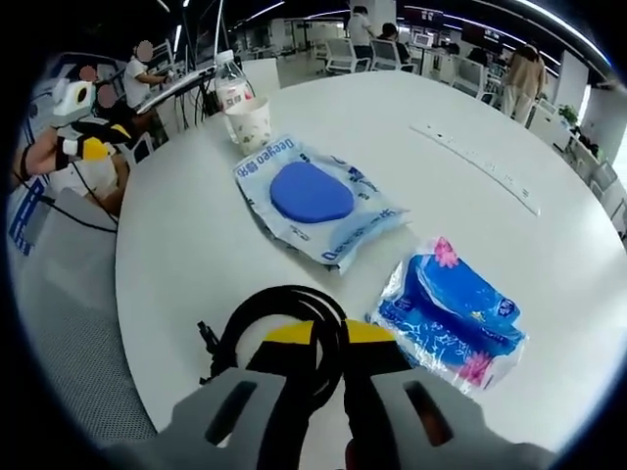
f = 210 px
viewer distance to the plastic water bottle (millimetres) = 247
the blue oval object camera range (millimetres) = 223
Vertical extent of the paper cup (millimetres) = 79
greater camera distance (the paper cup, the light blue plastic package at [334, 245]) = paper cup
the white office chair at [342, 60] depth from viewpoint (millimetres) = 2244
